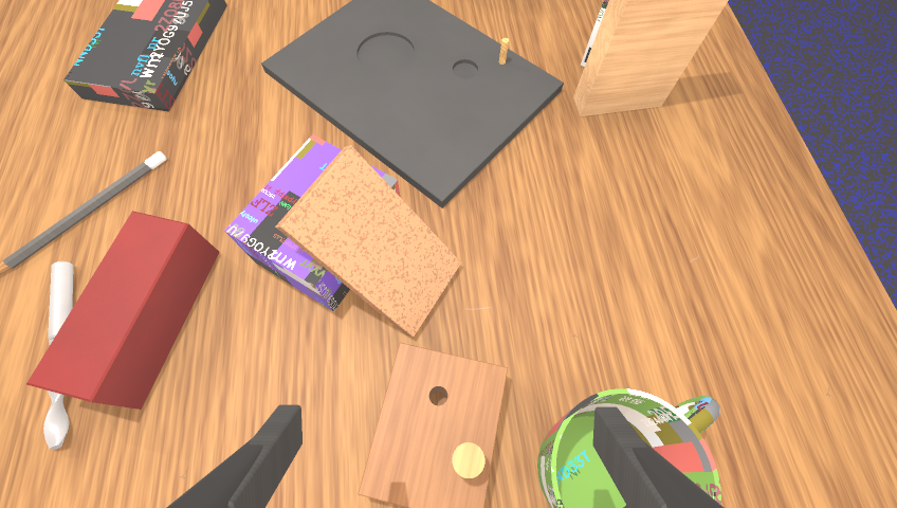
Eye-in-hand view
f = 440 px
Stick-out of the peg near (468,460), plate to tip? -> 21 millimetres.
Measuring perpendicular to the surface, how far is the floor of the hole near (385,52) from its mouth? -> 3 millimetres.
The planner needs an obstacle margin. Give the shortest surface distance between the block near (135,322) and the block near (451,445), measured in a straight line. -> 137 millimetres.
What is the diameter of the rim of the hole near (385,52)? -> 47 millimetres.
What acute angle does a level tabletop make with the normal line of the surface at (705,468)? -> 5 degrees.
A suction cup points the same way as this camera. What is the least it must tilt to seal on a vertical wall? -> 66 degrees.
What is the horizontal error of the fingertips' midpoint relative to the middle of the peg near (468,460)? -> 15 millimetres.
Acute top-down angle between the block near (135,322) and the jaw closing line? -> 77 degrees.
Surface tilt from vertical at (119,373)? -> 0 degrees.
